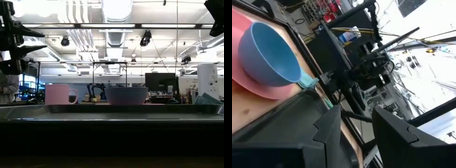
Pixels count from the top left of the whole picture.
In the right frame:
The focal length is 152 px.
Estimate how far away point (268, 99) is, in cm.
30.1
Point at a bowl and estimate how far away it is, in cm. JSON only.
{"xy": [269, 56], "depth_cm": 38.9}
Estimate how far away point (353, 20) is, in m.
1.371
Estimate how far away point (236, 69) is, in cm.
27.1
